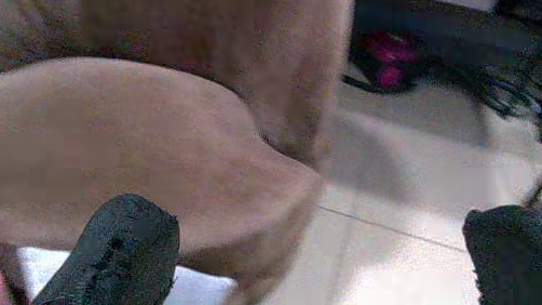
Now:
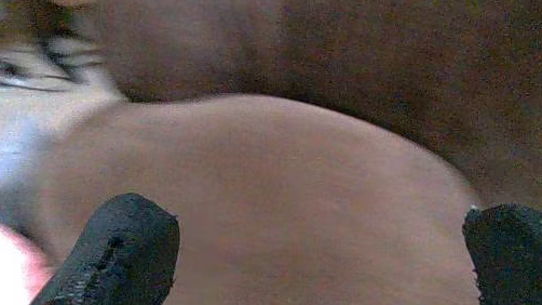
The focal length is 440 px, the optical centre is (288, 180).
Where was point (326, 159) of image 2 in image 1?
[139, 100]
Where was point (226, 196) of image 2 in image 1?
[67, 137]
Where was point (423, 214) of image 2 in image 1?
[214, 125]
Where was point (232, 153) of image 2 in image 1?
[62, 107]
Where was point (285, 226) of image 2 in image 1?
[117, 148]
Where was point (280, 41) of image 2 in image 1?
[79, 10]
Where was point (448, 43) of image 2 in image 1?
[210, 2]
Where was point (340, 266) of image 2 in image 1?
[161, 165]
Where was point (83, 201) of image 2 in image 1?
out of view
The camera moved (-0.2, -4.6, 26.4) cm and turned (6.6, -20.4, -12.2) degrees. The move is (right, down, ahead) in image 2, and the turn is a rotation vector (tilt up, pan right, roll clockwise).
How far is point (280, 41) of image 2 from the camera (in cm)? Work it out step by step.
In image 1: (79, 10)
Lens distortion: small
With the camera's turn undone = (79, 10) rotated by (-6.6, 20.4, 12.2) degrees = (282, 57)
Disparity in y = 57 - 41 = 16 px
Pixels from centre = 57 - 180 = -123 px
Depth = (focal length * move down - pixels from centre * move ahead) / disparity = (440 * (-4.6) - (-123) * 26.4) / 16 = (-2024 - (-3247.2)) / 16 = 1223.2 / 16 = 76.5 cm
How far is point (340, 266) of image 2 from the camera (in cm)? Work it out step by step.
In image 1: (161, 165)
Lens distortion: small
With the camera's turn undone = (161, 165) rotated by (-6.6, 20.4, 12.2) degrees = (321, 206)
Disparity in y = 206 - 266 = -60 px
Pixels from centre = 206 - 180 = 26 px
Depth = (focal length * move down - pixels from centre * move ahead) / disparity = (440 * (-4.6) - 26 * 26.4) / (-60) = (-2024 - 686.4) / (-60) = -2710.4 / (-60) = 45.2 cm
